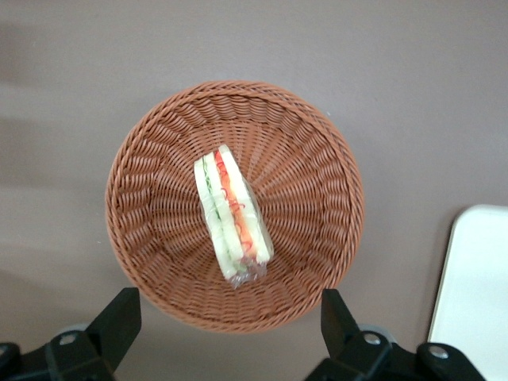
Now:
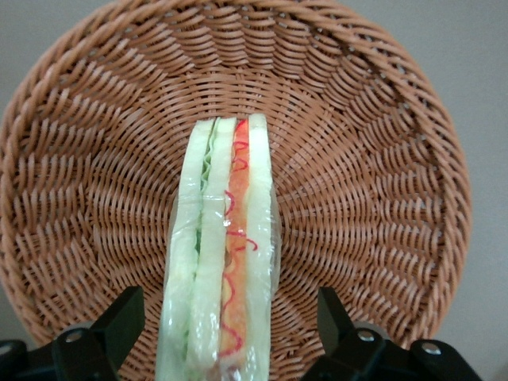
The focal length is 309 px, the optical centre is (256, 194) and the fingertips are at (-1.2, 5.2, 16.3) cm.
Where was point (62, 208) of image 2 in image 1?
[145, 238]
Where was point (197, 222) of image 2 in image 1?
[214, 207]
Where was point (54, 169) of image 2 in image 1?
[134, 218]
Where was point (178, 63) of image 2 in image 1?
[172, 138]
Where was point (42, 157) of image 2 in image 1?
[127, 214]
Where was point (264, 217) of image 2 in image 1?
[243, 191]
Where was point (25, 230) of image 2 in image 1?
[134, 254]
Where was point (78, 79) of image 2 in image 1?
[131, 168]
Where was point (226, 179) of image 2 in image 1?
[219, 183]
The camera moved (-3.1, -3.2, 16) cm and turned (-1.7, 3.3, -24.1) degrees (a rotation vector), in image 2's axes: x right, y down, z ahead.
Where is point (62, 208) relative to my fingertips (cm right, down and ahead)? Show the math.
In image 1: (145, 238)
Lens distortion: small
With the camera's turn undone = (145, 238) rotated by (1.7, -3.3, 24.1) degrees = (118, 176)
Shift in x = 118 − 62 = 56 px
Pixels from centre = 118 − 256 = -138 px
Depth = (focal length × move right − pixels from centre × move ahead) / shift = (309 × (-3.1) − (-138) × 16) / 56 = (-957.9 − (-2208)) / 56 = 1250.1 / 56 = 22.3 cm
Right of the camera = (x − centre x) × depth / focal length = (62 − 256) × 22.3 / 309 = -14.0 cm
Down from the camera = (y − centre y) × depth / focal length = (208 − 194) × 22.3 / 309 = 1.0 cm
Offset = (right, down, depth) − fingertips = (-14.0, 1.0, 22.3) − (-1.2, 5.2, 16.3) = (-12.8, -4.2, 6.0) cm
Between the fingers? no
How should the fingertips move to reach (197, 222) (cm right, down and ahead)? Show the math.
In image 1: (214, 207)
Lens distortion: small
With the camera's turn undone = (214, 207) rotated by (1.7, -3.3, 24.1) degrees = (196, 176)
Shift in y = 176 − 222 = -46 px
Pixels from centre = 176 − 194 = -18 px
Depth = (focal length × move down − pixels from centre × move ahead) / shift = (309 × (-3.2) − (-18) × 16) / (-46) = (-988.8 − (-288)) / (-46) = -700.8 / (-46) = 15.2 cm
Right of the camera = (x − centre x) × depth / focal length = (197 − 256) × 15.2 / 309 = -2.9 cm
Down from the camera = (y − centre y) × depth / focal length = (222 − 194) × 15.2 / 309 = 1.4 cm
Offset = (right, down, depth) − fingertips = (-2.9, 1.4, 15.2) − (-1.2, 5.2, 16.3) = (-1.7, -3.8, -1.1) cm
Between the fingers? no
